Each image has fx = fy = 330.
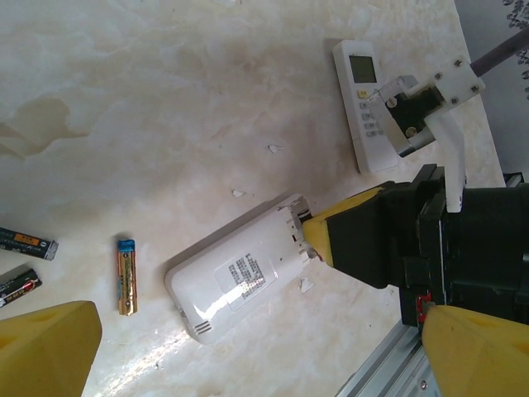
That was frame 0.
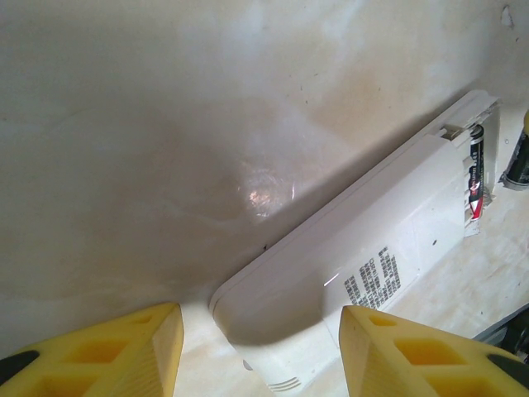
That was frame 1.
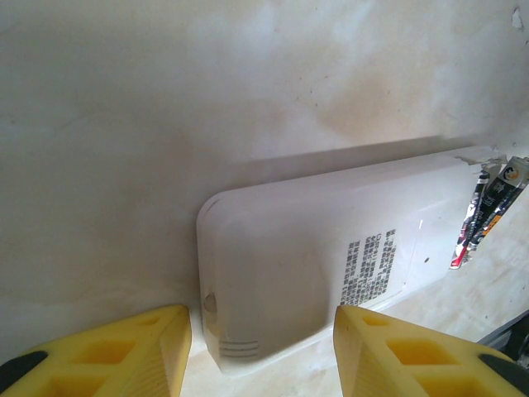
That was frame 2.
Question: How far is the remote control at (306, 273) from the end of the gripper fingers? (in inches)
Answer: roughly 0.9 in

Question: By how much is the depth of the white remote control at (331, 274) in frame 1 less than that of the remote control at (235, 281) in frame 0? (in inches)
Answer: 4.8 in

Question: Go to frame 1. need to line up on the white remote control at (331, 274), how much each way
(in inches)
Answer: right: 0.8 in, up: 0.5 in

